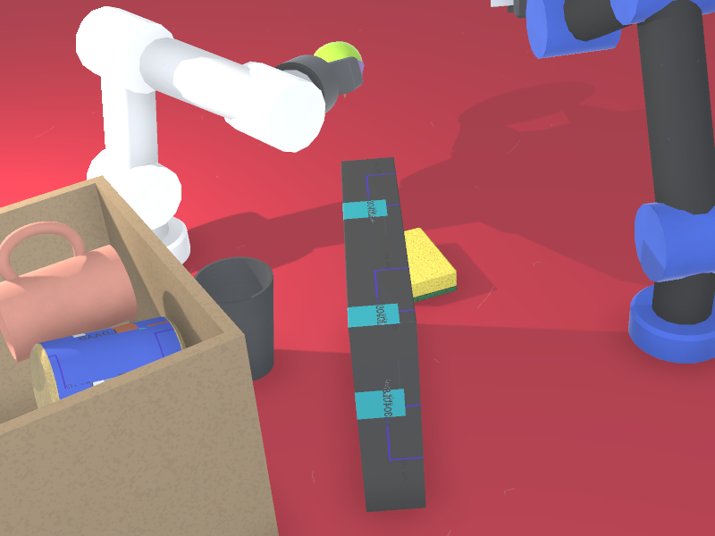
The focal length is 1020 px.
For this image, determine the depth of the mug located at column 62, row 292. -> Close to 80cm.
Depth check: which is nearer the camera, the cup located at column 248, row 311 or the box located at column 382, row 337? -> I'd say the box.
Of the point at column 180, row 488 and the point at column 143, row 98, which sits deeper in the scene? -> The point at column 143, row 98 is further.
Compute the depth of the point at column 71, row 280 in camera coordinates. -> Roughly 81cm from the viewpoint.
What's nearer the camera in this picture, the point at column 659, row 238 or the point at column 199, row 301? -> That's the point at column 199, row 301.
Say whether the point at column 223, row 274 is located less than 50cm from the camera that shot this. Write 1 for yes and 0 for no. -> 0
